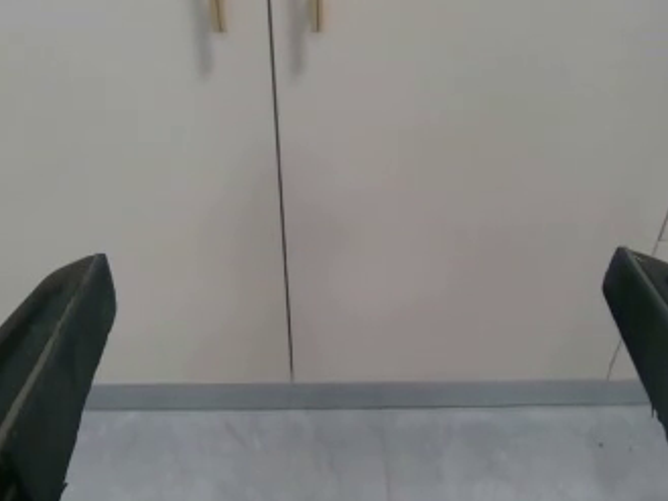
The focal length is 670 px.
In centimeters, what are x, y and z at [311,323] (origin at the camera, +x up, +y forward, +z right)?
(-9.1, 81.2, -2.8)

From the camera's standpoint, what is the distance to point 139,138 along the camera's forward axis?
2.149ft

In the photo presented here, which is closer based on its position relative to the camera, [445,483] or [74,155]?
[74,155]

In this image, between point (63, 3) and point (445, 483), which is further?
point (445, 483)

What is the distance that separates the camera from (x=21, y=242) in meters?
0.726

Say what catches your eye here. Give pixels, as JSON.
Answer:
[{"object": "grey plinth strip", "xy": [358, 396]}]

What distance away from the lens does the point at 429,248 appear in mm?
744

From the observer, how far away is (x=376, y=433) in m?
0.955

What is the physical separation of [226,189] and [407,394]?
0.452 meters

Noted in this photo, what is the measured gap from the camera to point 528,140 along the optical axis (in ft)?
2.184

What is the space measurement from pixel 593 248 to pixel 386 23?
34.9cm

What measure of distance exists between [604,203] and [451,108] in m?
0.206

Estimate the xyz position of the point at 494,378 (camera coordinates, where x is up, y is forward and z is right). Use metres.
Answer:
(-0.171, 0.872, 0.213)

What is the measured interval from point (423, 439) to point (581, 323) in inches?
11.21

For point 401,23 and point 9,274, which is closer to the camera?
point 401,23

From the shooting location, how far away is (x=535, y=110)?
64.7 centimetres

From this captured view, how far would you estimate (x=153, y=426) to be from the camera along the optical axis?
96.7 cm

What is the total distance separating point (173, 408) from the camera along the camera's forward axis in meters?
0.982
